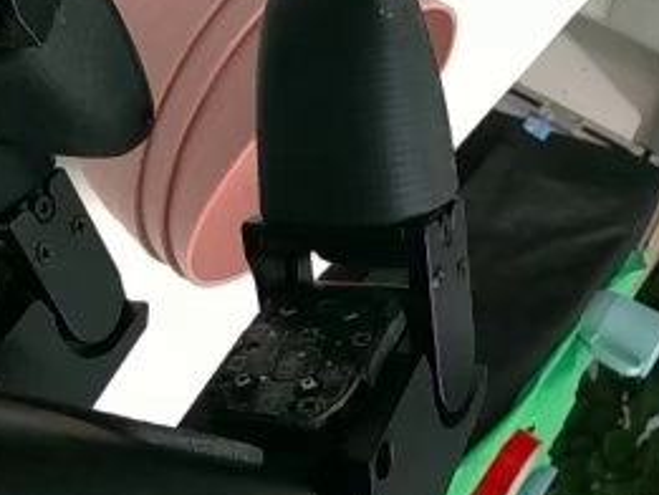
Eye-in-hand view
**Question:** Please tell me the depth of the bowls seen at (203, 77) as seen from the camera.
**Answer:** 29.7 cm.

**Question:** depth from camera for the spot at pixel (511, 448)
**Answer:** 115.3 cm.

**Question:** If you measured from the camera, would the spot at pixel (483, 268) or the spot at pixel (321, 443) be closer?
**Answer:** The spot at pixel (321, 443).

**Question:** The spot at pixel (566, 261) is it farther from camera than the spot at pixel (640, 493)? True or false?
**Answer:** False.

